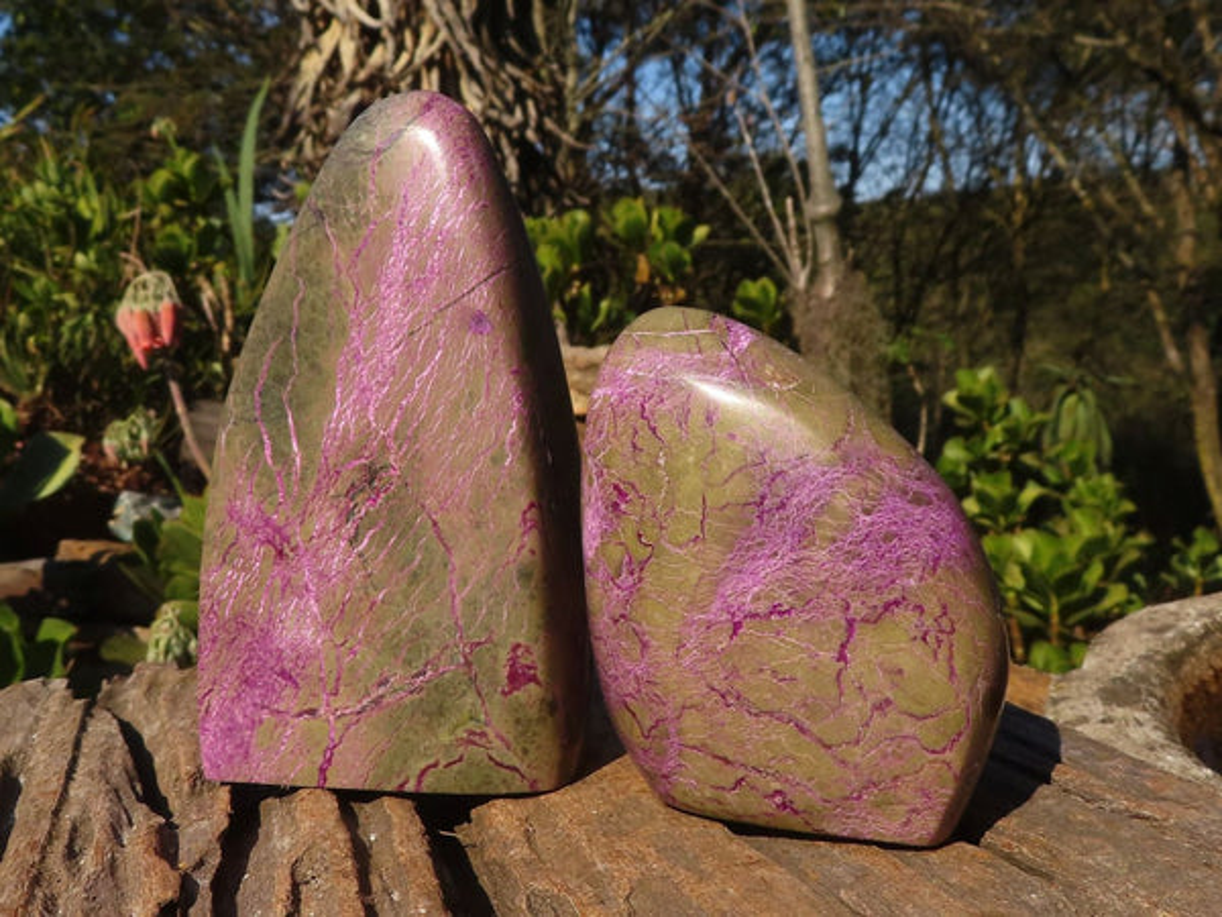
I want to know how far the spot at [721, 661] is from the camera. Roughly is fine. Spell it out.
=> Thirty centimetres
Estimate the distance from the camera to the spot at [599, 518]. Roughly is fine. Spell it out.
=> Thirty centimetres
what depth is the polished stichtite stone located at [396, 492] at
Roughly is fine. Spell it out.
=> Thirty-two centimetres
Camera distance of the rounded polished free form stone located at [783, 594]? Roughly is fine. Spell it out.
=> Twenty-nine centimetres
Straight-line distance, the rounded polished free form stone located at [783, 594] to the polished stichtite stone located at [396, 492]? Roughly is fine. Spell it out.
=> Nine centimetres
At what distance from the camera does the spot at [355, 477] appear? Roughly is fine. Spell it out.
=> Thirty-two centimetres
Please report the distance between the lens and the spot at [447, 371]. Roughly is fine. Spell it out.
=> Thirty-one centimetres
